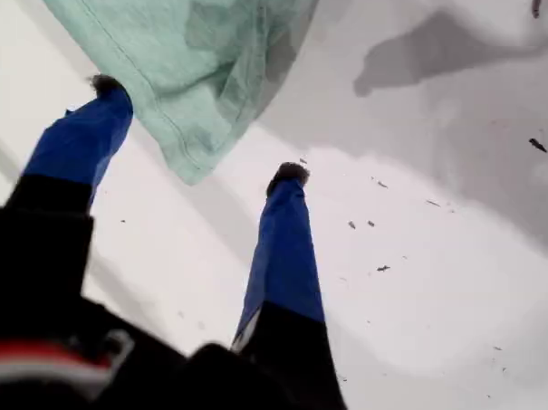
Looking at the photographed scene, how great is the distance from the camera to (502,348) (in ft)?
0.605

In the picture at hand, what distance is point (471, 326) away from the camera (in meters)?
0.186

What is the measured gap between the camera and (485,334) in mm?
184

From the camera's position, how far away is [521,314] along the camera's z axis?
171mm

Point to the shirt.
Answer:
(198, 70)

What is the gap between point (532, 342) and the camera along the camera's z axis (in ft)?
0.576

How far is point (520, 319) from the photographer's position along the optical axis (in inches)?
6.80
